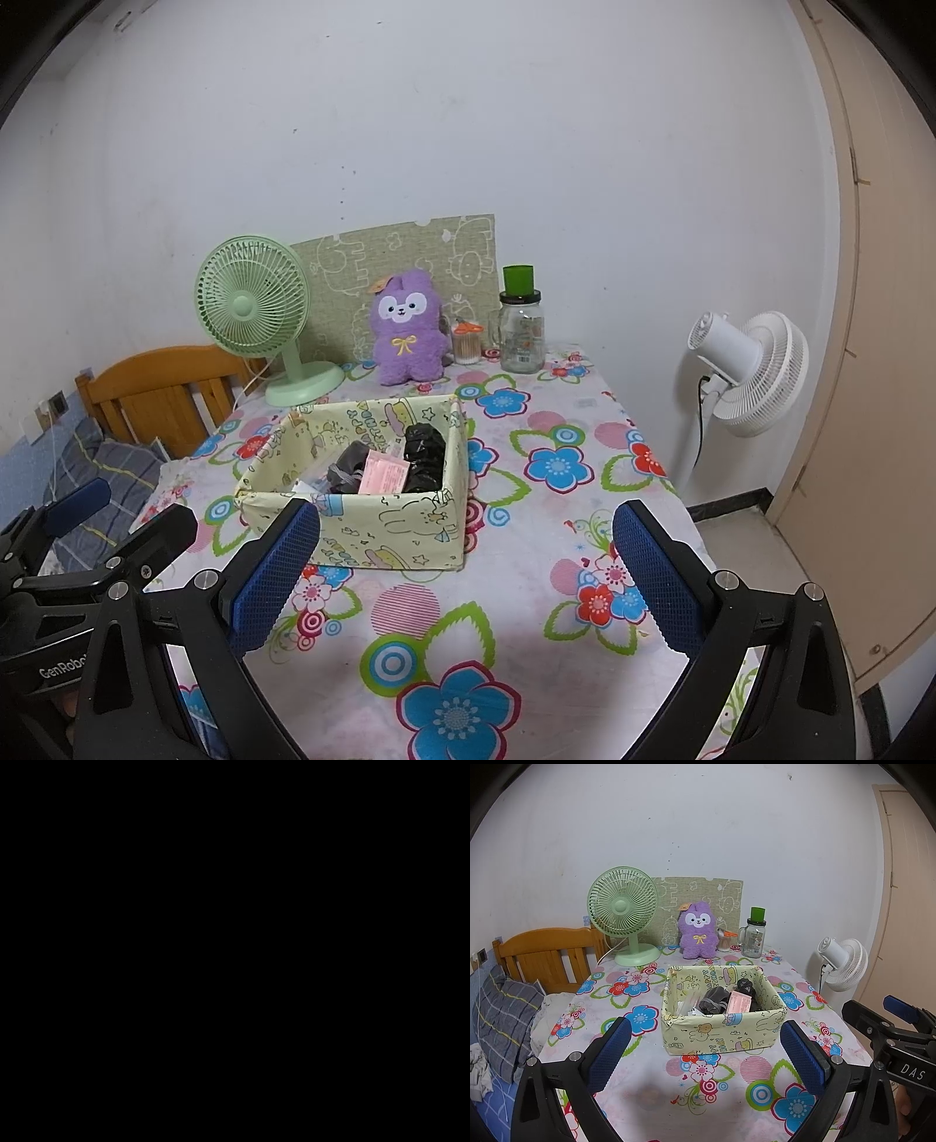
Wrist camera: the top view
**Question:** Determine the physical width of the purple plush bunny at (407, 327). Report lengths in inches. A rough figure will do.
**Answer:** 5 inches

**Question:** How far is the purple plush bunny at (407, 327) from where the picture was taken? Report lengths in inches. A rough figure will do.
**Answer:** 25 inches

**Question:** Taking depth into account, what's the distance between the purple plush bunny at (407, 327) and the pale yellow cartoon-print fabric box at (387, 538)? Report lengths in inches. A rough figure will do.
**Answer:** 17 inches

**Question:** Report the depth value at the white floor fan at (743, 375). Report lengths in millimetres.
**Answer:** 577 millimetres

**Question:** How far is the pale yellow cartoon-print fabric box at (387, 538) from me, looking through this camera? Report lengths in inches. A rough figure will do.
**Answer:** 11 inches

